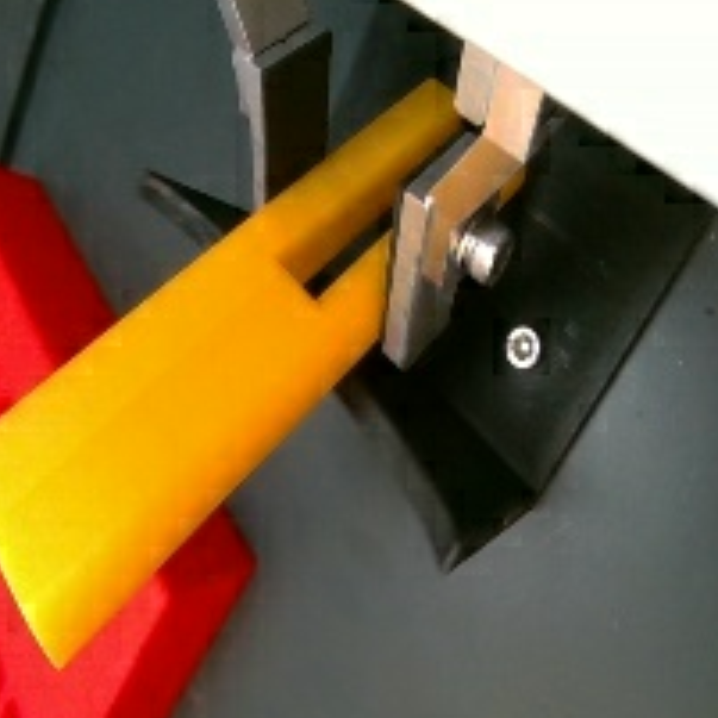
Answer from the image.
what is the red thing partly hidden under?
the yellow bar
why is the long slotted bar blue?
it's yellow, not blue
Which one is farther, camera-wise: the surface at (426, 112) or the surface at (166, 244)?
The surface at (166, 244).
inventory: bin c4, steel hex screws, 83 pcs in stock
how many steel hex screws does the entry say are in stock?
83 pcs
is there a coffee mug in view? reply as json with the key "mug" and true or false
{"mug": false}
